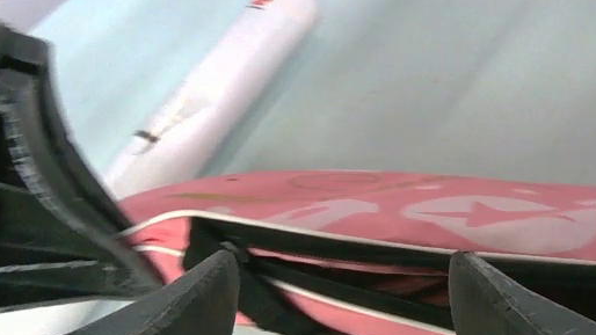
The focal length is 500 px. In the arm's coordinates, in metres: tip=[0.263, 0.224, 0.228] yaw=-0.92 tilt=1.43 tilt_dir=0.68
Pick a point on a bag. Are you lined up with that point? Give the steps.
Bag: at (357, 250)
Going straight down, the gripper lands at: (370, 315)
Gap right in the image ≈ -0.001 m
Gap up in the image ≈ 0.020 m
Image right, in the arm's axes = (cos(yaw), sin(yaw)) = (cos(-0.92), sin(-0.92)) = (0.606, -0.796)
Image up, in the arm's axes = (-sin(yaw), cos(yaw)) = (0.796, 0.606)
Move = gap right × image right + gap up × image up = -0.001 × (0.606, -0.796) + 0.020 × (0.796, 0.606) = (0.015, 0.013) m
New position = tip + move = (0.263, 0.224) + (0.015, 0.013) = (0.278, 0.237) m
Distance to move = √(0.015² + 0.013²) = 0.01985 m
Lined up (within 0.02 m)? 0.01985 < 0.02, so yes
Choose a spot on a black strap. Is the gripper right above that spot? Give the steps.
Black strap: at (268, 308)
Going straight down, the gripper lands at: (370, 315)
Gap right in the image ≈ -0.045 m
Gap up in the image ≈ 0.009 m
Image right, in the arm's axes = (cos(yaw), sin(yaw)) = (cos(-0.92), sin(-0.92)) = (0.606, -0.796)
Image up, in the arm's axes = (-sin(yaw), cos(yaw)) = (0.796, 0.606)
Move = gap right × image right + gap up × image up = -0.045 × (0.606, -0.796) + 0.009 × (0.796, 0.606) = (-0.020, 0.041) m
New position = tip + move = (0.263, 0.224) + (-0.020, 0.041) = (0.243, 0.265) m
Distance to move = √((-0.020)² + 0.041²) = 0.046 m
Lined up (within 0.02 m)? 0.046 ≥ 0.02, so no
